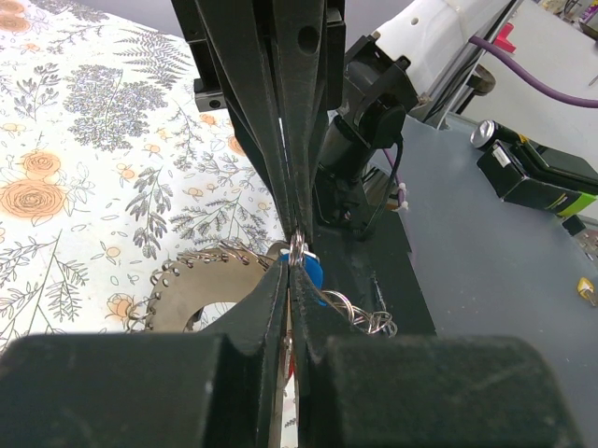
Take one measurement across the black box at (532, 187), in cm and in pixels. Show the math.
True size ~ 19.3 cm
Opposite edges: (480, 157), (575, 213)
Size in the image = sqrt((575 - 480)**2 + (213 - 157)**2) = 110 px
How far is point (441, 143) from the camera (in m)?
0.658
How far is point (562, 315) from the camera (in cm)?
45.1
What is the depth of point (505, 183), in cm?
59.4
